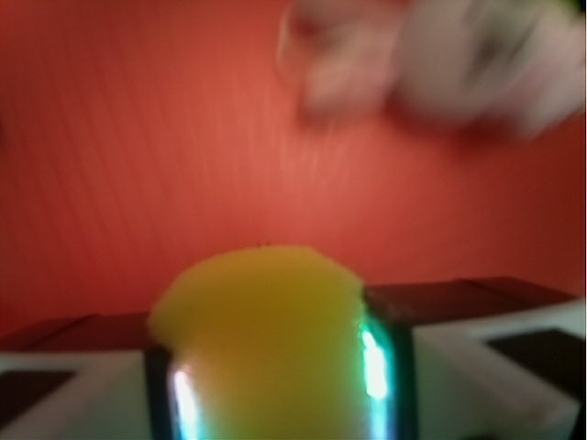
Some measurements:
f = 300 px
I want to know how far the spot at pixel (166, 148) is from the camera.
~10.8 cm
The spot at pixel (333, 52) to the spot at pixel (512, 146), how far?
~8.4 cm
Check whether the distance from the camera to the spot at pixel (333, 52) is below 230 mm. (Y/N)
Y
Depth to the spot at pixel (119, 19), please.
~10.6 cm
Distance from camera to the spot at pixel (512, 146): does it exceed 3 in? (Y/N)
Y
